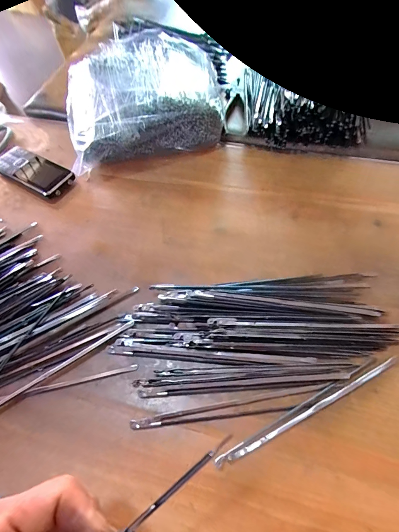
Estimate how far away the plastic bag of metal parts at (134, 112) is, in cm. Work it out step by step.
Opposite edges: (66, 118), (219, 85)
Real size ≈ 24.1 cm
Size in pixels = √((219 − 66)² + (118 − 85)²) = 157 px
Focal length ≈ 290 px
Depth = focal length × real size ÷ size in pixels = 290 × 24.1 ÷ 157 = 44.5 cm
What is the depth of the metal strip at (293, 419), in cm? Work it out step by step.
Opposite edges: (215, 465), (392, 357)
Real size ≈ 18.0 cm
Size in pixels = √((392 − 215)² + (465 − 357)²) = 207 px
Depth = focal length × real size ÷ size in pixels = 290 × 18.0 ÷ 207 = 25.2 cm
